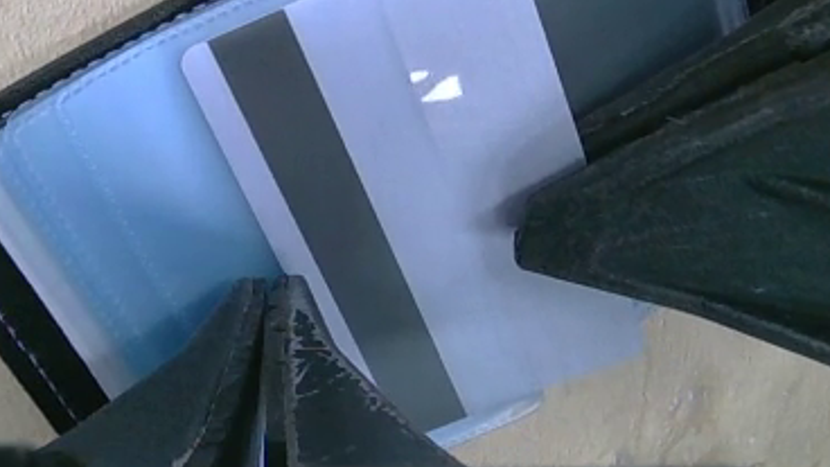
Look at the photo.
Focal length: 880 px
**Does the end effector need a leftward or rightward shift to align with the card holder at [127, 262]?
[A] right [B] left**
[B]

